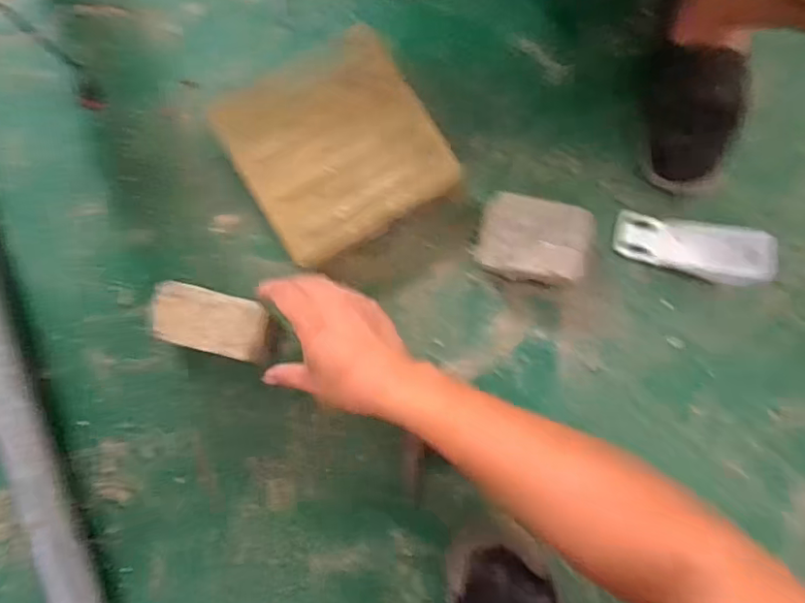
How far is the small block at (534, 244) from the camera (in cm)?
60.2
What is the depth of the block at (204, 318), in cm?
50.3
